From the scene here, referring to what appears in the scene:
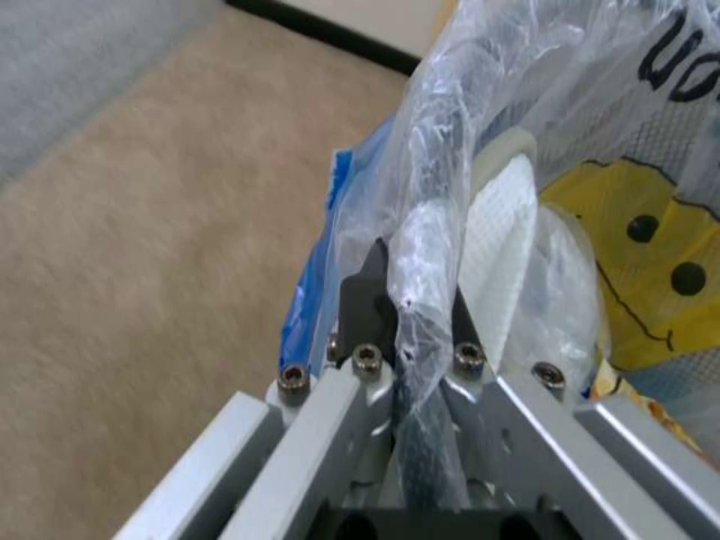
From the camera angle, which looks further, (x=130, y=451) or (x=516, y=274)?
(x=130, y=451)

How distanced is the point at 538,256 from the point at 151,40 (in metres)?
0.896

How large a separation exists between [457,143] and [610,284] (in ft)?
0.488

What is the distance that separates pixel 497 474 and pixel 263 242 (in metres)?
0.468

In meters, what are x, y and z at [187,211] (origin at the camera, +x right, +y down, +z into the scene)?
(-0.253, -0.066, 0.530)

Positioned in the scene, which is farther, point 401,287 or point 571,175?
point 571,175

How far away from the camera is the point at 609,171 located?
7.12 inches

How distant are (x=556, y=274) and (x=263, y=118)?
63.7 centimetres

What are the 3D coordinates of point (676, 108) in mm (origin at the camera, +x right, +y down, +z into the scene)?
(135, -52, 154)

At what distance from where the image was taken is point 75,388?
36.1 centimetres

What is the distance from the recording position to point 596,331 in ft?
0.593

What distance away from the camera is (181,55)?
777 millimetres

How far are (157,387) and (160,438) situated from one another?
45 millimetres

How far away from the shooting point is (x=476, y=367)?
0.306ft

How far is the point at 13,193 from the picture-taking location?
47.9cm

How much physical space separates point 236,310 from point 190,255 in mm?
97

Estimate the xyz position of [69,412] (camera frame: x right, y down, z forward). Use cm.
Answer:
(-28.3, 10.3, 34.8)

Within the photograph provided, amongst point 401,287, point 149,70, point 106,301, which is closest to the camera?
point 401,287

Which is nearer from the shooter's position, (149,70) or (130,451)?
(130,451)

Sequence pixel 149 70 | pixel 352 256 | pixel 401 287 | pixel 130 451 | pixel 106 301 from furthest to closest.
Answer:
pixel 149 70, pixel 106 301, pixel 130 451, pixel 352 256, pixel 401 287

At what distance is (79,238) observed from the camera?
1.522 feet

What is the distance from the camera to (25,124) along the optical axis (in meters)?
0.556

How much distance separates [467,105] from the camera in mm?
119
